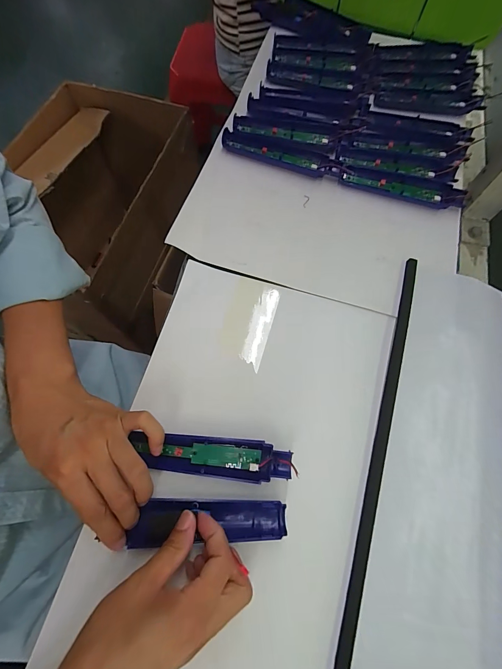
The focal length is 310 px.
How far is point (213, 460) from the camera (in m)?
0.295
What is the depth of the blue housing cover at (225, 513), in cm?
28.5
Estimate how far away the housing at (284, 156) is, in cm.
44.4
